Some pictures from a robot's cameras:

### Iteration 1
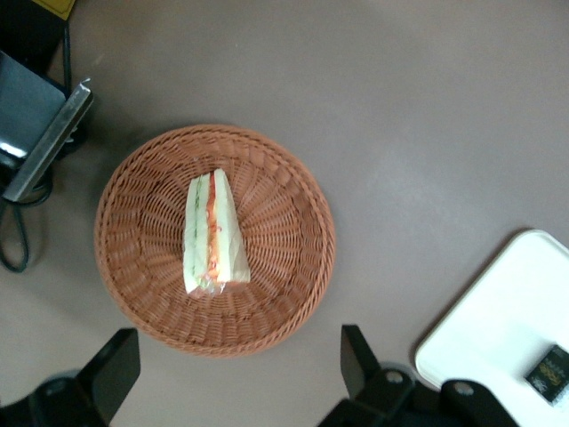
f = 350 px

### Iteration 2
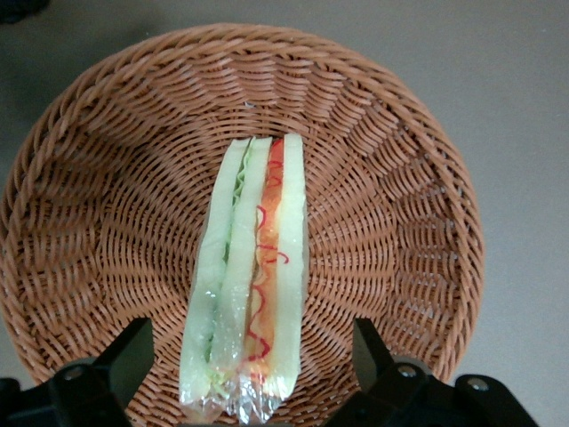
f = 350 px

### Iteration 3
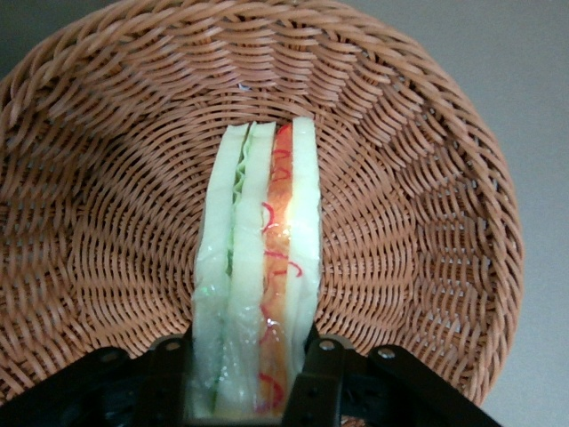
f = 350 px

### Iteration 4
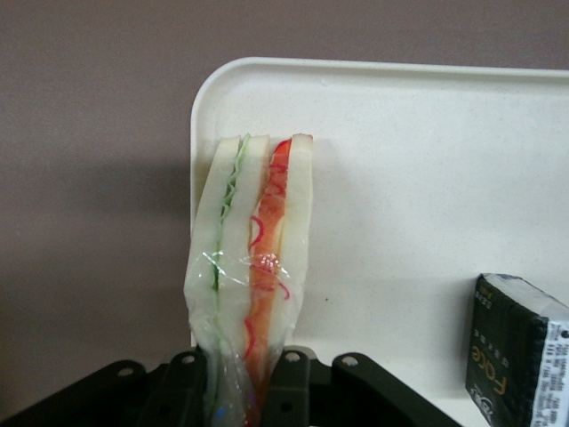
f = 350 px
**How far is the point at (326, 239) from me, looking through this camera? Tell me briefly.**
Looks like 20.9 centimeters.

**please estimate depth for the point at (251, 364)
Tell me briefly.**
Roughly 11.8 centimeters.

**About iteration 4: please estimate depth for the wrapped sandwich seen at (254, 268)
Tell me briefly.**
It's roughly 13.5 centimeters from the lens.

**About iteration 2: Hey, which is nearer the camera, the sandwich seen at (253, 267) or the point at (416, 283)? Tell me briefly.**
Going with the sandwich seen at (253, 267).

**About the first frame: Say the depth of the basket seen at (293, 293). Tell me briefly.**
46.1 centimeters or so.

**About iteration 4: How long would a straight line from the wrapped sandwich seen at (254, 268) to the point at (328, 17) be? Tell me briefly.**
Looks like 14.5 centimeters.

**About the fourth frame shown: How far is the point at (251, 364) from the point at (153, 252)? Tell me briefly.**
It comes to 12.7 centimeters.

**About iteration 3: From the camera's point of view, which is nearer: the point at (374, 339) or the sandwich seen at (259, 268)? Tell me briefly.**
The closer one is the sandwich seen at (259, 268).

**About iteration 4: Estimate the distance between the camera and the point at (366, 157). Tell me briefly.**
That's 20.0 centimeters.

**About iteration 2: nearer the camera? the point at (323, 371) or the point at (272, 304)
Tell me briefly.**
I'd say the point at (272, 304).

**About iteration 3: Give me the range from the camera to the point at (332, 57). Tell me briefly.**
The camera is 16.5 centimeters from the point at (332, 57).

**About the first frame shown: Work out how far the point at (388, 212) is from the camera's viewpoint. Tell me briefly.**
Depth: 47.0 centimeters.

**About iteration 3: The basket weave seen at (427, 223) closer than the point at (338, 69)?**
No

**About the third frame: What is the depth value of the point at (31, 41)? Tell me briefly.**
It's roughly 20.0 centimeters from the lens.

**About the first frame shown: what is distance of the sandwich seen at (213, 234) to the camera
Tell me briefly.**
37.0 centimeters or so.

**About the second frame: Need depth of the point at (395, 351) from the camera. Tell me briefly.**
Roughly 24.4 centimeters from the viewpoint.

